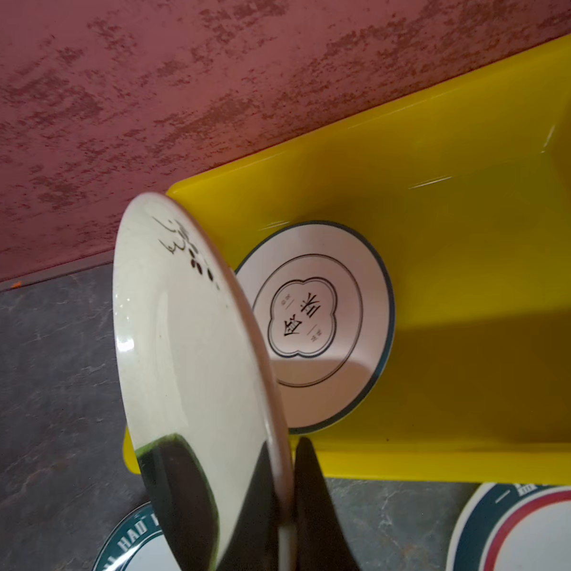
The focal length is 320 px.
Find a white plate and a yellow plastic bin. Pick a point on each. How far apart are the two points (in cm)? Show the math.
White plate: pixel (313, 276), depth ≈ 30.5 cm
Yellow plastic bin: pixel (541, 199), depth ≈ 27.0 cm
Difference across the image ≈ 19.9 cm
Depth difference = 30.5 - 27.0 = 3.5 cm
Distance = sqrt(difference across the image^2 + depth difference^2) = sqrt(19.9^2 + 3.5^2) = 20.2 cm
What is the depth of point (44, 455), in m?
0.401
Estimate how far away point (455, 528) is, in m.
0.208
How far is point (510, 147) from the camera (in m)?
0.277
